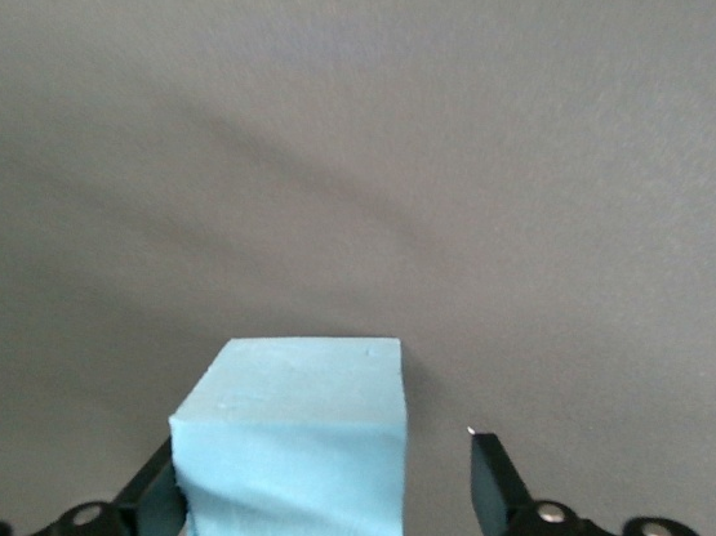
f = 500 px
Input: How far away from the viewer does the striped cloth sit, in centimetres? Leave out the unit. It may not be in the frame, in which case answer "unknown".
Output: unknown
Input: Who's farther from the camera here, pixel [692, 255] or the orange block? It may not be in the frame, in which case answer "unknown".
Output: unknown
Input: Would you say pixel [712, 218] sits under 10 cm away from the camera?
Output: no
Input: Calculate the distance from pixel [49, 333] to pixel [414, 419]. Give it in centimetres. Leave out the unit.
Output: 13.6
Input: Find the depth of the blue block. Give it in centimetres. Leave out the unit. It may not be in the frame, in which case answer "unknown".
Output: 12.8
